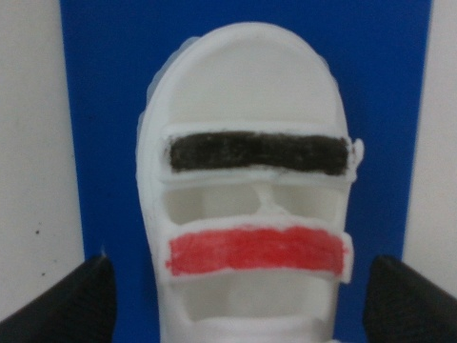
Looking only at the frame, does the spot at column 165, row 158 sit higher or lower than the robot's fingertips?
higher
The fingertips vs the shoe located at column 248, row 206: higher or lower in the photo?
lower
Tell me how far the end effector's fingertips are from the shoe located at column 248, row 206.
approx 26 millimetres
